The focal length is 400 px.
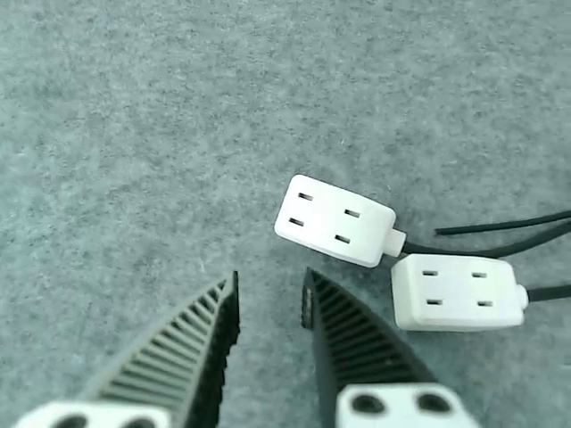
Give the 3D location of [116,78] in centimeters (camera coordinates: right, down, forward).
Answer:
(-10.2, -8.2, 24.5)

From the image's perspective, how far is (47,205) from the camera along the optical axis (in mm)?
206

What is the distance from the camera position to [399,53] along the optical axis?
0.256m

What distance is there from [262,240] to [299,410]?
7.7cm

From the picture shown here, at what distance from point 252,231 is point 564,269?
5.91 inches

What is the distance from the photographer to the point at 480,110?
0.235 meters

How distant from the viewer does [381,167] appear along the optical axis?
21.8 cm

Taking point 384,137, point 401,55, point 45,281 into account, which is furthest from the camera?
point 401,55

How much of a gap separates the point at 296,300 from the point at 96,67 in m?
0.190

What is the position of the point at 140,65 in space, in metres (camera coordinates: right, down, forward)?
(-0.089, -0.092, 0.250)

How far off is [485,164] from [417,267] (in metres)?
0.089

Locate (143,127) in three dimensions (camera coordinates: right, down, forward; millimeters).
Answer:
(-80, -49, 229)

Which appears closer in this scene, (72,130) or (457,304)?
(457,304)

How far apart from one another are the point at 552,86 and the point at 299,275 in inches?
7.69

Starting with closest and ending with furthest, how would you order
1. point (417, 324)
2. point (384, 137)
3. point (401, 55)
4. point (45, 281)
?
point (417, 324), point (45, 281), point (384, 137), point (401, 55)

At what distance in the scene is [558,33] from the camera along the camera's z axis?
0.870 ft

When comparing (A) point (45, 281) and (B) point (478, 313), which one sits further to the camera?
(A) point (45, 281)

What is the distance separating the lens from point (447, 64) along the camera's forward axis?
251 millimetres

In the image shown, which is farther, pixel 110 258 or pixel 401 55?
pixel 401 55

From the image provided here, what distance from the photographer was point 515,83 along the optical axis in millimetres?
244

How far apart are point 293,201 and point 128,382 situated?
0.371 ft

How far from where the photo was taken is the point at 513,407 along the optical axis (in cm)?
16.6

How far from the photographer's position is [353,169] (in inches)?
8.53
